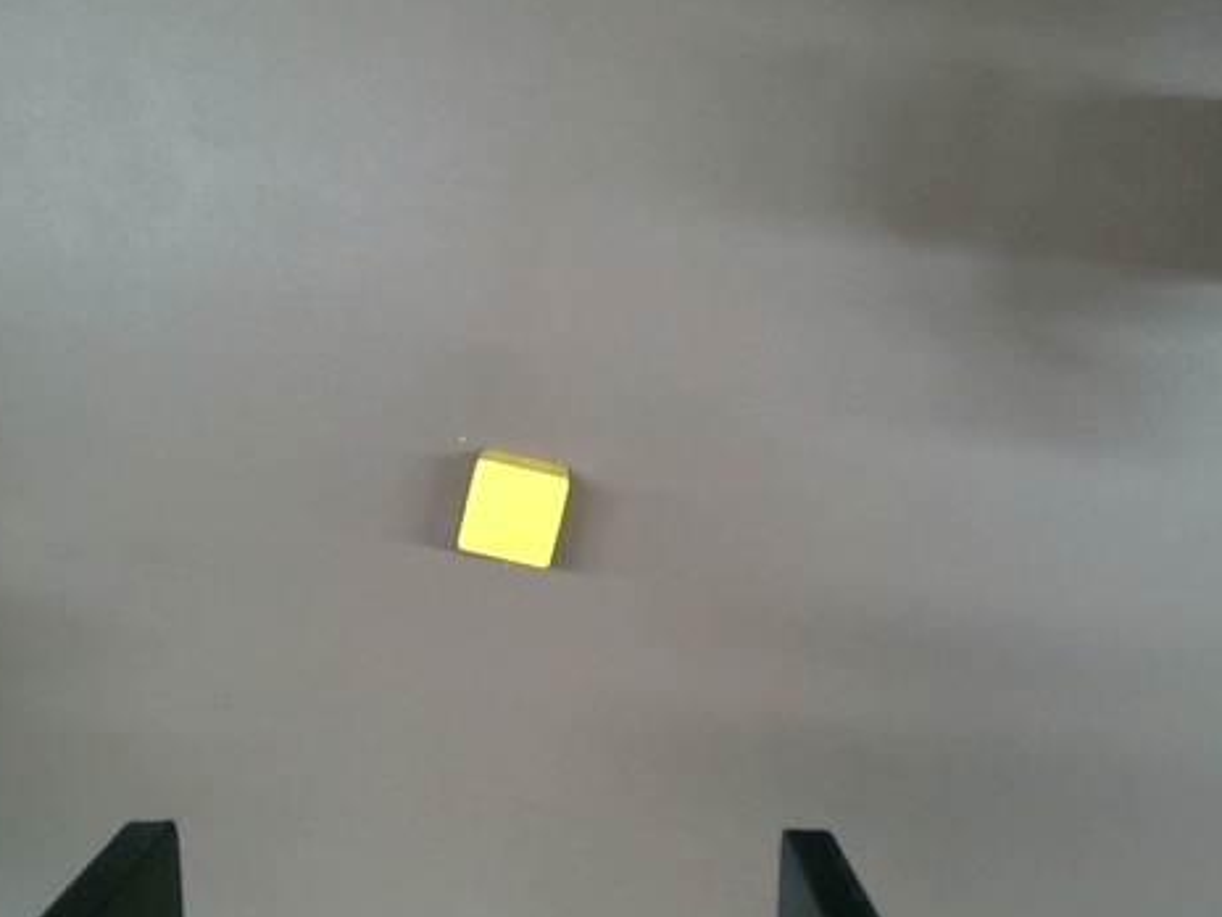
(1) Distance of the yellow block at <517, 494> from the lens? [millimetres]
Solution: 524
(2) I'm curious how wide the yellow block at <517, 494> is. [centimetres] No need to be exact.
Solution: 5
